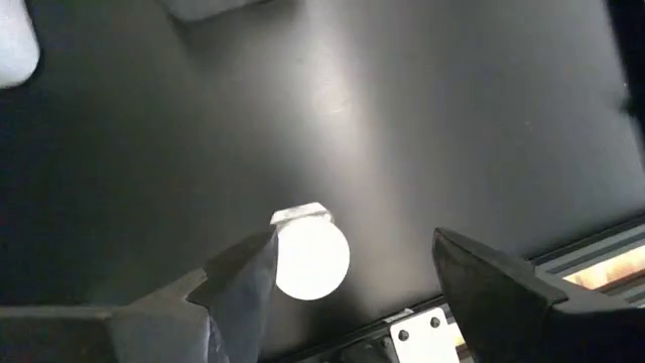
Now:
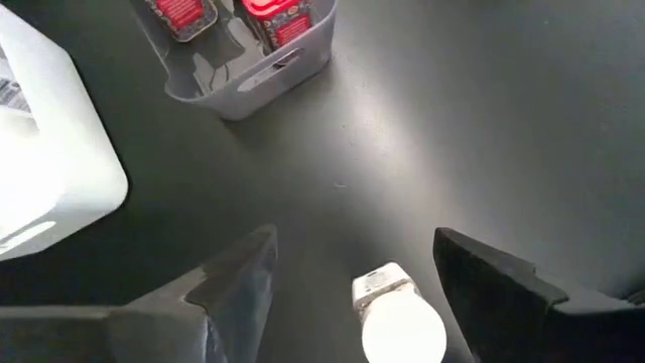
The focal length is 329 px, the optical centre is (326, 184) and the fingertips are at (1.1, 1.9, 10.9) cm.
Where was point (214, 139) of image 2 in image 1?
[157, 37]
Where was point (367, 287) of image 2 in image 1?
[286, 215]
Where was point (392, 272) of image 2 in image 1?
[313, 207]
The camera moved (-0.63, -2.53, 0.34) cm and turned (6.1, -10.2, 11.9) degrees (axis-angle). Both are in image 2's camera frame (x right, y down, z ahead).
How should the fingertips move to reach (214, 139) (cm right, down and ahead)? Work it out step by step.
Match in image 1: (157, 37)
Lens distortion: small
With the camera's turn undone = (157, 37) rotated by (-6.1, 10.2, -11.9) degrees = (210, 114)
Disparity in y = 114 − 139 = -25 px
Pixels from centre = 114 − 184 = -70 px
Depth = (focal length × move down − pixels from centre × move ahead) ÷ disparity = (329 × (-2.53) − (-70) × 0.34) ÷ (-25) = (-832.37 − (-23.8)) ÷ (-25) = -808.57 ÷ (-25) = 32.3 cm
Right of the camera = (x − centre x) × depth ÷ focal length = (214 − 326) × 32.3 ÷ 329 = -11.0 cm
Down from the camera = (y − centre y) × depth ÷ focal length = (139 − 184) × 32.3 ÷ 329 = -4.4 cm
From the fingertips = (right, down, depth) − fingertips = (-11.0, -4.4, 32.3) − (1.1, 1.9, 10.9) = (-12.1, -6.3, 21.4) cm
Between the fingers? no
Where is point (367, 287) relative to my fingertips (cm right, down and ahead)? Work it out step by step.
Match in image 1: (286, 215)
Lens distortion: small
With the camera's turn undone = (286, 215) rotated by (-6.1, 10.2, -11.9) degrees = (355, 252)
Disparity in y = 252 − 287 = -35 px
Pixels from centre = 252 − 184 = 68 px
Depth = (focal length × move down − pixels from centre × move ahead) ÷ disparity = (329 × (-2.53) − 68 × 0.34) ÷ (-35) = (-832.37 − 23.12) ÷ (-35) = -855.49 ÷ (-35) = 24.4 cm
Right of the camera = (x − centre x) × depth ÷ focal length = (367 − 326) × 24.4 ÷ 329 = 3.0 cm
Down from the camera = (y − centre y) × depth ÷ focal length = (287 − 184) × 24.4 ÷ 329 = 7.6 cm
From the fingertips = (right, down, depth) − fingertips = (3.0, 7.6, 24.4) − (1.1, 1.9, 10.9) = (1.9, 5.7, 13.5) cm
Between the fingers? no
